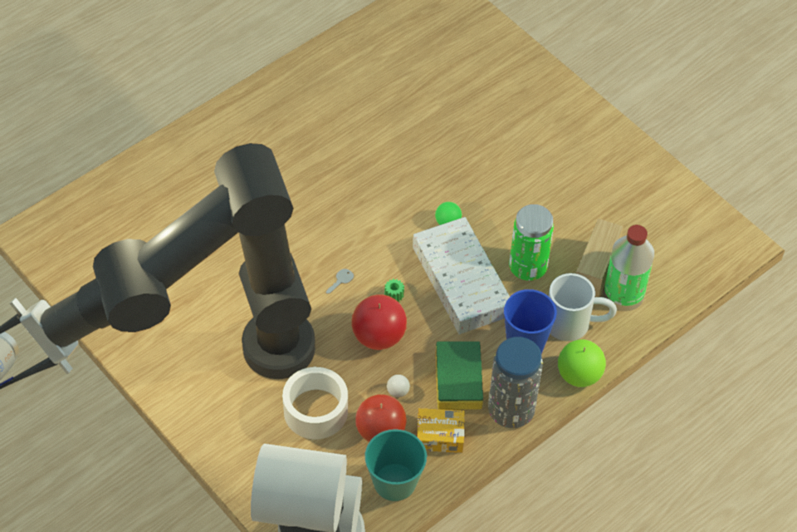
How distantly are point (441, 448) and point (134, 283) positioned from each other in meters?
0.554

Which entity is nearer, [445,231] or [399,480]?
[399,480]

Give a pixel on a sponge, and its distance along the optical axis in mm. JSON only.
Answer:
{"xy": [459, 375], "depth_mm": 2548}

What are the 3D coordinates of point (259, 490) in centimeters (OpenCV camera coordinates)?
(-16.3, 26.2, 200.6)

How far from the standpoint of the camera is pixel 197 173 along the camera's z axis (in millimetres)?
2799

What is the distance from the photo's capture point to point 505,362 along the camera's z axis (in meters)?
2.421

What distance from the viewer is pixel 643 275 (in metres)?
2.587

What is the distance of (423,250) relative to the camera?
105.20 inches

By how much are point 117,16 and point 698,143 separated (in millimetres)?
1414

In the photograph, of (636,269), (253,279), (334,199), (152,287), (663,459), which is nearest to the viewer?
(152,287)

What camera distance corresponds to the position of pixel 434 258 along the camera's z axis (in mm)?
2663

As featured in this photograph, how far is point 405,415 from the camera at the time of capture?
8.180ft

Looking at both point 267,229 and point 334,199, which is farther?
point 334,199

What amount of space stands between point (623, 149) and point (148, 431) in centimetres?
119.5

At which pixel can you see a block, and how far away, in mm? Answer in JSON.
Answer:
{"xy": [598, 253], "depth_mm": 2640}

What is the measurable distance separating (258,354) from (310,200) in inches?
12.85

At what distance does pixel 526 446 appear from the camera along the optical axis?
2517 mm

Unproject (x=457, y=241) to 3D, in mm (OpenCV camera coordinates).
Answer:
(92, -38, 2684)

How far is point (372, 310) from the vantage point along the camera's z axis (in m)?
2.557
